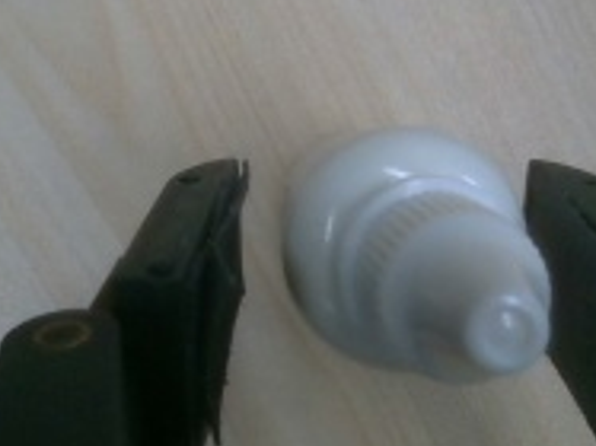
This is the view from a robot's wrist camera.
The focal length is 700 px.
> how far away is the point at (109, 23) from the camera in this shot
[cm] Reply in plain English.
Around 12.8 centimeters.
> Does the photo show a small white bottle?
Yes
